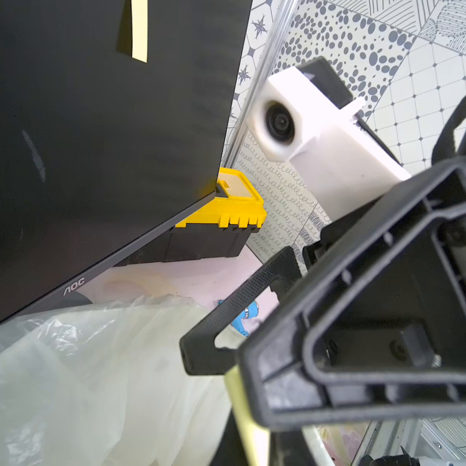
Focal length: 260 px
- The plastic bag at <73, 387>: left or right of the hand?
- My answer: left.
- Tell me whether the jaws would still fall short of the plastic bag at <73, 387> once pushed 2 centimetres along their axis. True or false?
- true
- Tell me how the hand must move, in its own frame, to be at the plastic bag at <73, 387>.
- You'd move 11.0 centimetres left, 5.8 centimetres down and 3.4 centimetres forward.
